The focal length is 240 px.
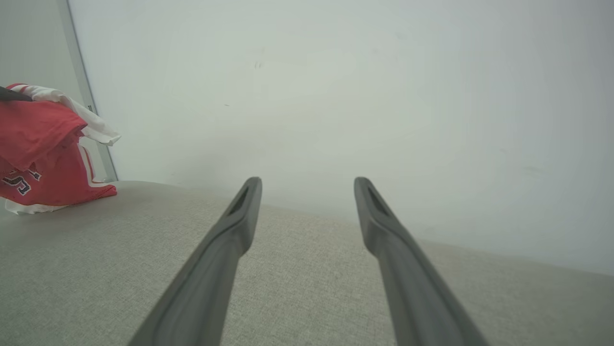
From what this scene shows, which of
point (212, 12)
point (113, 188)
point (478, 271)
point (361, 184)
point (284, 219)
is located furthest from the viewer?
point (212, 12)

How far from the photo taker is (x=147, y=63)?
0.67 metres

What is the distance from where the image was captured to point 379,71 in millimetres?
439

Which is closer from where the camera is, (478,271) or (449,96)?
(478,271)

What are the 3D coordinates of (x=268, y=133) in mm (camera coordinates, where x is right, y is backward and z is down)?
(-91, -579, -89)

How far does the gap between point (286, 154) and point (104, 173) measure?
2.612 feet

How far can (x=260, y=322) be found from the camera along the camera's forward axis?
0.668 feet

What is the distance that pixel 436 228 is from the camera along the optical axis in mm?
492

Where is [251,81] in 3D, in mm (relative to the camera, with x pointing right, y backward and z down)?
(-127, -553, -209)

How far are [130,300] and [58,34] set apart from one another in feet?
3.14

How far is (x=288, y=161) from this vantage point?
0.58 metres

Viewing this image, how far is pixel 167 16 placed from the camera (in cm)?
58.8

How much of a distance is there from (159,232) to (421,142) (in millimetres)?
473

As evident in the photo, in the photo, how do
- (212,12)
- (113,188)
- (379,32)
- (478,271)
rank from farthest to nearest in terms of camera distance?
(212,12) → (113,188) → (379,32) → (478,271)

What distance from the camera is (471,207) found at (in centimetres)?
45.0

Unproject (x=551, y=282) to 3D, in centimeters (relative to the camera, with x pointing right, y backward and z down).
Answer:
(27.5, -24.3, 12.6)

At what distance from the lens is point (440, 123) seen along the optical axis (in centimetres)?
42.7

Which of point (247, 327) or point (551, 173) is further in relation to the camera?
point (551, 173)

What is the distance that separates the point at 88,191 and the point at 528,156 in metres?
0.80

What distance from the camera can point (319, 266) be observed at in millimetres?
268

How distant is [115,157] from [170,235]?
0.79 m

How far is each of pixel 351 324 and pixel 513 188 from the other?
1.351ft

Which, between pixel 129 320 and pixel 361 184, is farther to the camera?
pixel 129 320
